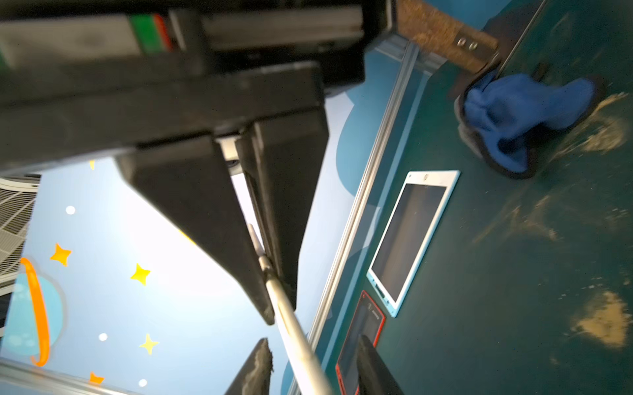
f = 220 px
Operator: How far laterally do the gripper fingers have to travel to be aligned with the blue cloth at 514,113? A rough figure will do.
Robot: 24 centimeters right, more or less.
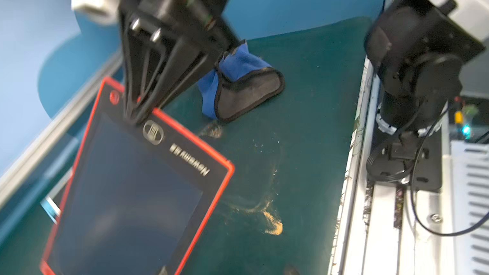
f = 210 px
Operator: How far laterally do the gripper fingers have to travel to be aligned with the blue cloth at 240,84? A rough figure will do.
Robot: 3 centimeters right, more or less.
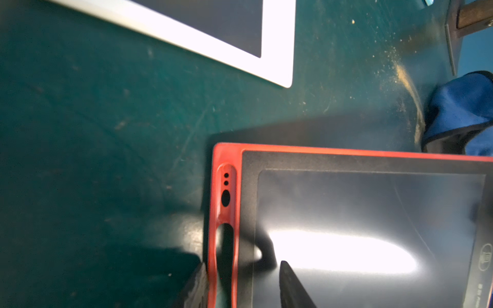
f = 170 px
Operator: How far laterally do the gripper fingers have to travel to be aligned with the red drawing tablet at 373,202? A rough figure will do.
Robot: 9 centimeters right, more or less.
